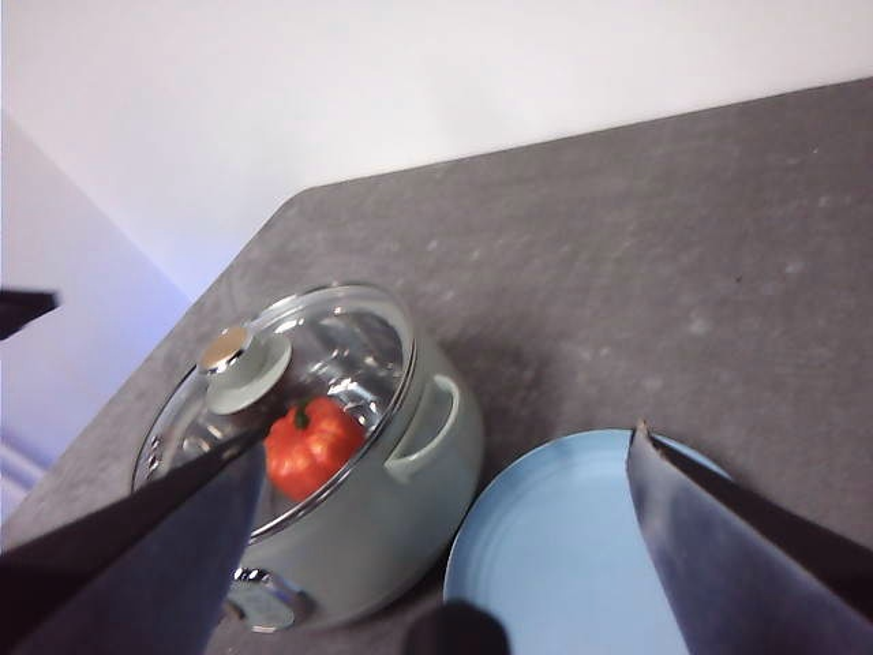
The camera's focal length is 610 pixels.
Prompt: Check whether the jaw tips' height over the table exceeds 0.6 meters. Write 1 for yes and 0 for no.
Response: 0

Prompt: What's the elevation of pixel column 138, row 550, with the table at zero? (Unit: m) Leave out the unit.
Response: 0.344

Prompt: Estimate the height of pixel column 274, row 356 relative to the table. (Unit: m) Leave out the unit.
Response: 0.167

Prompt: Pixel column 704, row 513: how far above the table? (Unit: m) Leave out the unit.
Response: 0.302

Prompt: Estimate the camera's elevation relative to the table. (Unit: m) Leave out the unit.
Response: 0.387

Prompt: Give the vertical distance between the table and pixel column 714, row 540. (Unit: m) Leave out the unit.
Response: 0.301

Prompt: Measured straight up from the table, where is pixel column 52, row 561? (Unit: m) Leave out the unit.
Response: 0.350

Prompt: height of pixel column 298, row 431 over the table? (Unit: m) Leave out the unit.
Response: 0.105

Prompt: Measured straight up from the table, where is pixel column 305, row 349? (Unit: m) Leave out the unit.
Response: 0.106

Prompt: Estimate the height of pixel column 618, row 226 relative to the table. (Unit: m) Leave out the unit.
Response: 0.000

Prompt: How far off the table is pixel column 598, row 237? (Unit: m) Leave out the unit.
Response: 0.000

